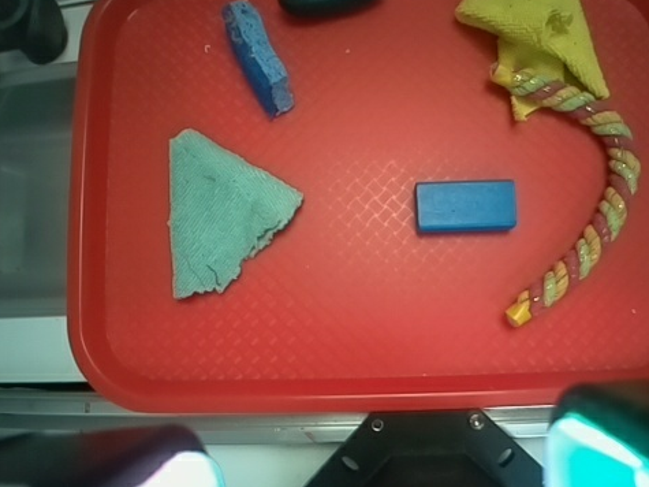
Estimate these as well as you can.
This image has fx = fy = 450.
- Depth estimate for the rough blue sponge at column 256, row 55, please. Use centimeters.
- 27 centimeters.
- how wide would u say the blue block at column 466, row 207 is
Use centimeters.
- 3 centimeters.
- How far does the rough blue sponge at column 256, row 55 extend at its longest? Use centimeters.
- 7 centimeters.
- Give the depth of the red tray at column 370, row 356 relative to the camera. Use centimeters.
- 29 centimeters.
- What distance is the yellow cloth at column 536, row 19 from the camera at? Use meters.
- 0.26 meters.
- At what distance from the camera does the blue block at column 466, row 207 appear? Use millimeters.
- 277 millimeters.
